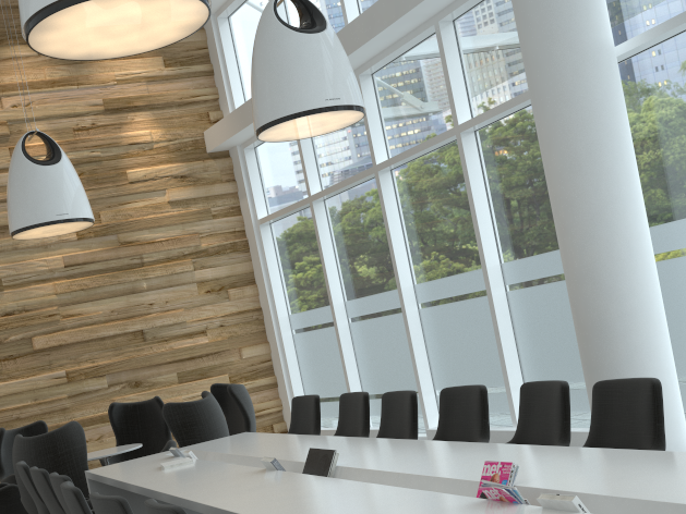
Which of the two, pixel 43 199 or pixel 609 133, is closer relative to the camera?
pixel 609 133

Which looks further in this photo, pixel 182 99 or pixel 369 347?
pixel 182 99

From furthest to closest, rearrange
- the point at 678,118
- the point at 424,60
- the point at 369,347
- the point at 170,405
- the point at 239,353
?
1. the point at 239,353
2. the point at 369,347
3. the point at 424,60
4. the point at 170,405
5. the point at 678,118

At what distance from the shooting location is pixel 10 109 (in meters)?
12.8

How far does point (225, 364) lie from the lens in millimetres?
13542

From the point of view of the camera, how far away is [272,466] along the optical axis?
5822 millimetres

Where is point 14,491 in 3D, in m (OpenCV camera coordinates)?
(-3.19, 2.27, 9.04)

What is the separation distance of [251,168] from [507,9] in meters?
5.53

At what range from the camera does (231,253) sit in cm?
1382

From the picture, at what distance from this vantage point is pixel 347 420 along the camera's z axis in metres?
7.79

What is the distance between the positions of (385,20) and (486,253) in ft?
8.18

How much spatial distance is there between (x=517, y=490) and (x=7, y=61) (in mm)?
11205

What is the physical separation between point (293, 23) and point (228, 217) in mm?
2891

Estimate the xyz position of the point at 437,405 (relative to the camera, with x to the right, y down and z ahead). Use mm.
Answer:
(1079, 1687, 10943)

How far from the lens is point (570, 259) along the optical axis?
7.39 meters

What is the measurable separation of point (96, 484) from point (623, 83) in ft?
17.7

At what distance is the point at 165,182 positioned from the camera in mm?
13556

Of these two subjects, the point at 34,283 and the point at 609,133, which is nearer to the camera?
the point at 609,133

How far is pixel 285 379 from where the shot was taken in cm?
1361

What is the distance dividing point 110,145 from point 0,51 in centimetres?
184

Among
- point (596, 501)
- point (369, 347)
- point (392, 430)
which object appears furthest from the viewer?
point (369, 347)

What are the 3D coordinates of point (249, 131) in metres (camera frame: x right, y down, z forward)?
(-1.25, -1.66, 13.09)

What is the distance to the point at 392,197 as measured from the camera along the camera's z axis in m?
11.1
